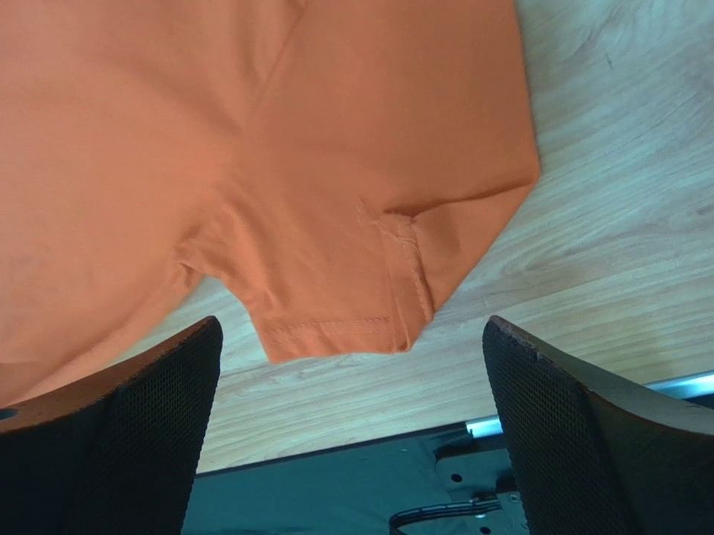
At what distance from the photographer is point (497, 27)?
0.180 m

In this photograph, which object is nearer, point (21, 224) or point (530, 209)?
point (530, 209)

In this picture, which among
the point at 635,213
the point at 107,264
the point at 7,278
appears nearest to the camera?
the point at 635,213

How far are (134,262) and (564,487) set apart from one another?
26.3cm

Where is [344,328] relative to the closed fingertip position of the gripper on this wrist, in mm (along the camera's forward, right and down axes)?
(110, -6, 16)

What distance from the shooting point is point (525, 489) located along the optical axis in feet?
0.380

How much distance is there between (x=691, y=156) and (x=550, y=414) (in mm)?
138

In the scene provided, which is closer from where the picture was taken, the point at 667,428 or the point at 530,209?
the point at 667,428

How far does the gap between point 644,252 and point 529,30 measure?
0.101 metres

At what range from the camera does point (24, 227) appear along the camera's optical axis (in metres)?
0.302

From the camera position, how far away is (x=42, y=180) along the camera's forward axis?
0.281 m

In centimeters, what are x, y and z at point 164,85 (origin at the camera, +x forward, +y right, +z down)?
(23.2, -9.4, -8.9)

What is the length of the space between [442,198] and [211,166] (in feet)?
0.385

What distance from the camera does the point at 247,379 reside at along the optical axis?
0.298 meters

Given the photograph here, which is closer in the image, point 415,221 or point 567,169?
point 567,169

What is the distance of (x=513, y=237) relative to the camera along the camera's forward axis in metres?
0.212

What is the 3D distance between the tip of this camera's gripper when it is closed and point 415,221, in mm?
87

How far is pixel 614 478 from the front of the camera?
75 mm

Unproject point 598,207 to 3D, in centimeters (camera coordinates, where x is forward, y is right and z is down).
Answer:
(19.7, 10.0, -2.5)

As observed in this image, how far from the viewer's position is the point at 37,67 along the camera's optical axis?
9.83 inches

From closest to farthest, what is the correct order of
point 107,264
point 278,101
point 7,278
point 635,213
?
point 635,213
point 278,101
point 107,264
point 7,278

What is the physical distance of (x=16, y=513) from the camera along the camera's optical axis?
0.203 feet

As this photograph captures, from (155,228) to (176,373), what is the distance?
0.179 m

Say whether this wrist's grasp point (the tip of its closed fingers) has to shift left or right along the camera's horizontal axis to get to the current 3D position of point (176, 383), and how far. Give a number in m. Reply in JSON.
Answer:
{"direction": "left", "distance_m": 0.042}

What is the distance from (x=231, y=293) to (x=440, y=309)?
0.119 m

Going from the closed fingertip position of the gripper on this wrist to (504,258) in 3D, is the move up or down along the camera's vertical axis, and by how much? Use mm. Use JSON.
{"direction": "up", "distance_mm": 21}

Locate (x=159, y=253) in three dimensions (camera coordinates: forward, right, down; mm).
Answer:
(277, -114, -8)
